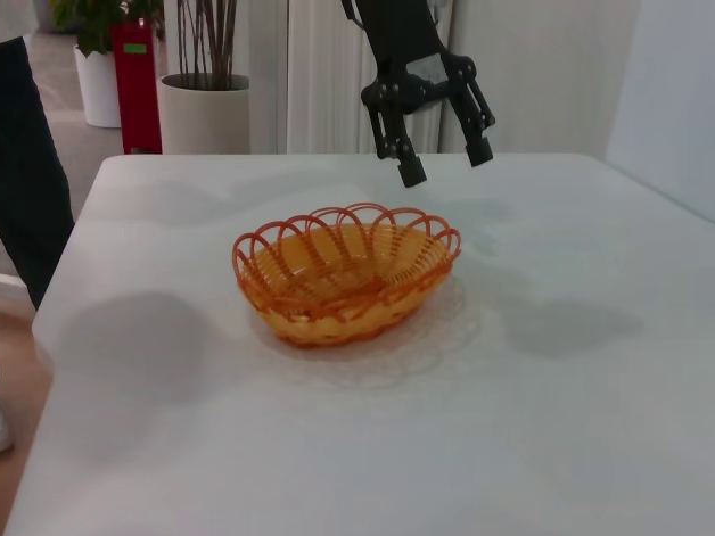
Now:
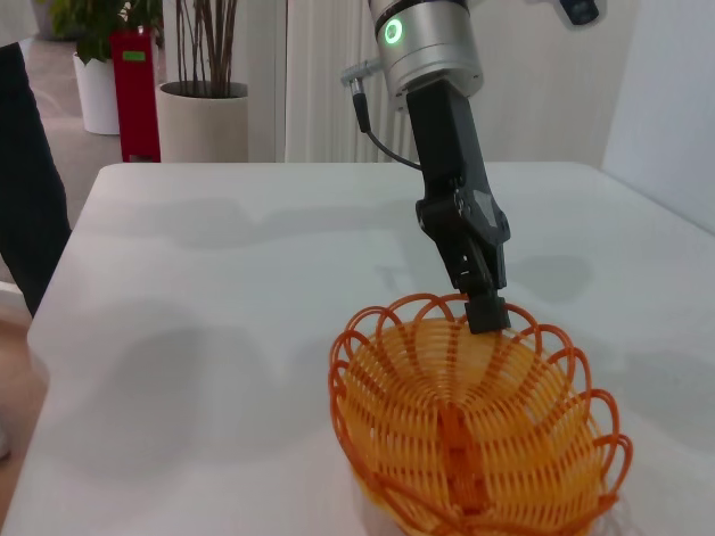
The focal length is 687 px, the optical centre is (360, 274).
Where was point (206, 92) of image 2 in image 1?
[207, 85]
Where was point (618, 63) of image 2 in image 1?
[620, 53]
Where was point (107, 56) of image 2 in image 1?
[108, 49]
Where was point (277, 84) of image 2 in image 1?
[278, 76]
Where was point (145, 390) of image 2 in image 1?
[149, 378]
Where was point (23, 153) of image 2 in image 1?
[25, 145]
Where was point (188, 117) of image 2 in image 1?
[189, 110]
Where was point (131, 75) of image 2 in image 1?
[132, 68]
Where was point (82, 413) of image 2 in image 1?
[87, 400]
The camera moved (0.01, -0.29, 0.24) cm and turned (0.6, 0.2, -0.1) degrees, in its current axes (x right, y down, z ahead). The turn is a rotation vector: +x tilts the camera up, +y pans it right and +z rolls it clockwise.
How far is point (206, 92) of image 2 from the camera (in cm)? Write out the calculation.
Match in image 1: (207, 85)
Lens distortion: small
With the camera's turn undone = (207, 85) rotated by (-0.6, -0.2, 0.1) degrees = (205, 92)
Disparity in x = 205 - 206 = -1 px, too small to triangulate
Depth ≈ 263.1 cm
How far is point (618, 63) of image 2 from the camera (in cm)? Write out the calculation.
Match in image 1: (620, 53)
Lens distortion: small
With the camera's turn undone = (620, 53) rotated by (-0.6, -0.2, 0.1) degrees = (617, 62)
Disparity in x = 617 - 618 = -1 px, too small to triangulate
Depth ≈ 88.4 cm
